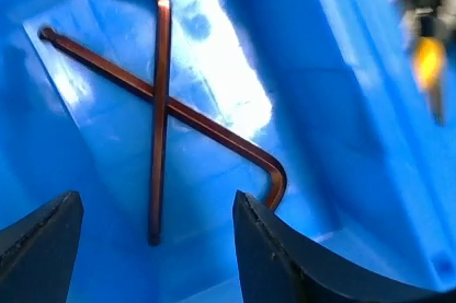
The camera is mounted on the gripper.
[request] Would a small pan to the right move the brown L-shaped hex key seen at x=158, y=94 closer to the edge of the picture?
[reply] yes
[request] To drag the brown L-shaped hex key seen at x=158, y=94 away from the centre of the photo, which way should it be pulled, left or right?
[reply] left
